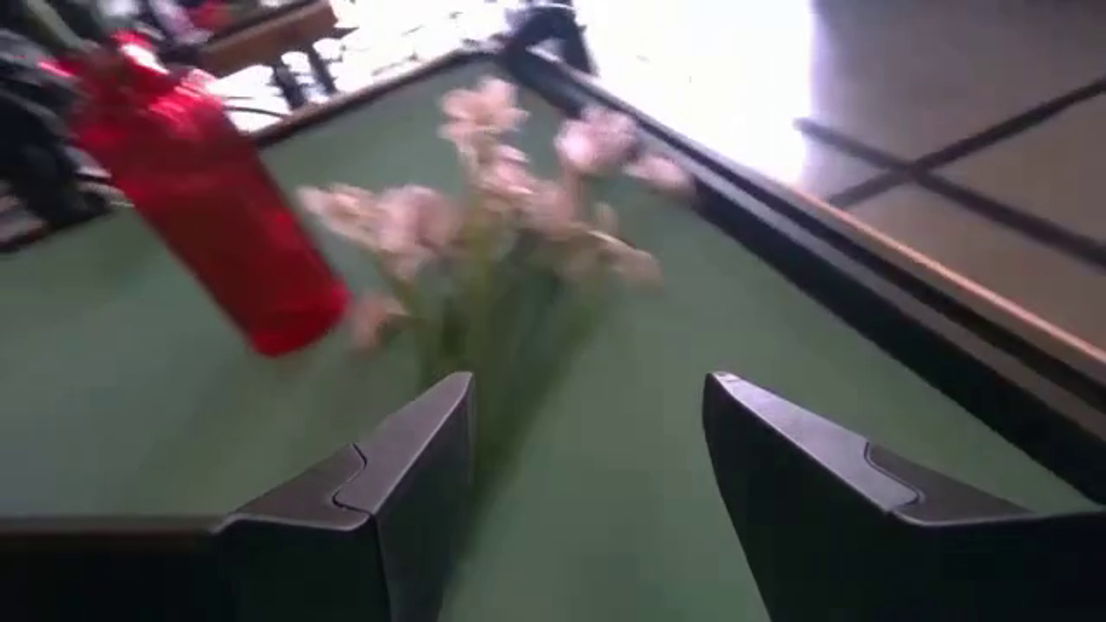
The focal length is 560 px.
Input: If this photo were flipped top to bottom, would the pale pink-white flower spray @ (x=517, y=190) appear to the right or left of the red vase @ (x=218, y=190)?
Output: right
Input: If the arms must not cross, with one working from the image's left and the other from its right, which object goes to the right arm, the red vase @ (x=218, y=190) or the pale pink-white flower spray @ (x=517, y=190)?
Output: the pale pink-white flower spray
